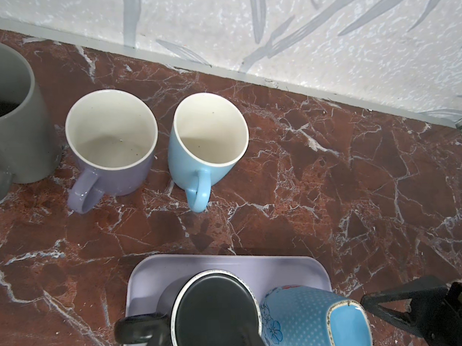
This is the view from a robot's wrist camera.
Operator: Camera's-eye view: which sideways move, right or left, would risk hitting the lilac mug at (111, 124)?
Robot: left
Operator: Suppose the lilac mug at (111, 124) was accidentally set down in the light blue mug at (315, 324)'s spot. To return it, should it go right or left in this view?
Robot: left
